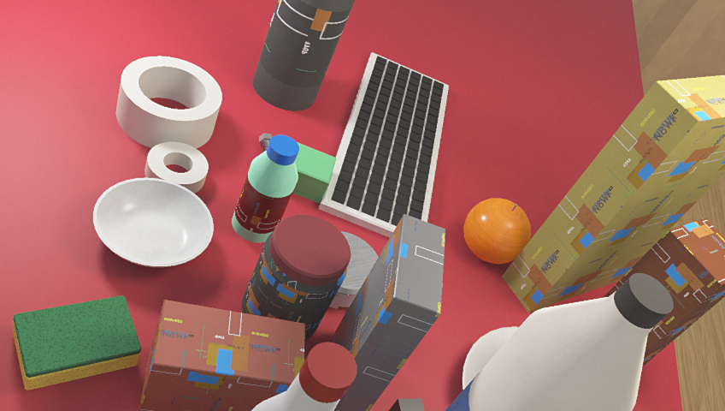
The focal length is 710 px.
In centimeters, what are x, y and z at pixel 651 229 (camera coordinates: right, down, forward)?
(33.5, 2.7, 82.6)

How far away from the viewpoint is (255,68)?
97.2 centimetres

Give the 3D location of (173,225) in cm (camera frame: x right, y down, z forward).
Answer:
(-19.4, 2.1, 73.1)

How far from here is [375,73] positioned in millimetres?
1041

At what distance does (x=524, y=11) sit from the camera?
142.7 centimetres

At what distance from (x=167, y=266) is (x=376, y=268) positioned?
0.658ft

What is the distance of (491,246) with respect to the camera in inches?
32.51

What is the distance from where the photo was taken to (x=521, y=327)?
0.483 meters

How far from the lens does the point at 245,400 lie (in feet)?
1.919

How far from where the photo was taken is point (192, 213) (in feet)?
2.412

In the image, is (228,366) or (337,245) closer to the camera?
(228,366)

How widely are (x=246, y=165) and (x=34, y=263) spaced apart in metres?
0.267

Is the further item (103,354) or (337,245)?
(337,245)

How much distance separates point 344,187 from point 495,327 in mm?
237

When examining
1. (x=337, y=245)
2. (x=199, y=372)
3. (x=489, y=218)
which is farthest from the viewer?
(x=489, y=218)

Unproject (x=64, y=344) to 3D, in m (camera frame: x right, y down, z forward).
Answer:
(-0.242, 0.113, 0.577)

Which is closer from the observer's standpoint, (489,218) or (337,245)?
(337,245)

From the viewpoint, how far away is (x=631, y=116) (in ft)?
2.259

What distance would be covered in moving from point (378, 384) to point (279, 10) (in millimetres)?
477

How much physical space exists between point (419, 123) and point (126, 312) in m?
0.515

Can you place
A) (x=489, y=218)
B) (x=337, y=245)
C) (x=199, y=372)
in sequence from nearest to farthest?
(x=199, y=372), (x=337, y=245), (x=489, y=218)

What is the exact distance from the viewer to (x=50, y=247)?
0.665m

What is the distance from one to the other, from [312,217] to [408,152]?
311 mm
